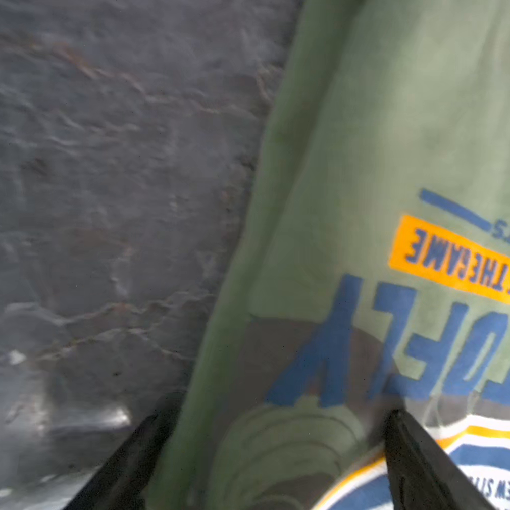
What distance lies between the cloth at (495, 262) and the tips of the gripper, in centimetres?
About 7.6 cm.
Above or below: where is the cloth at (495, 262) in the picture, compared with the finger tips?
Above.
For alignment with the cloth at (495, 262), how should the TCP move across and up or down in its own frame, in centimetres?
Right 6.0 cm and up 4.4 cm.
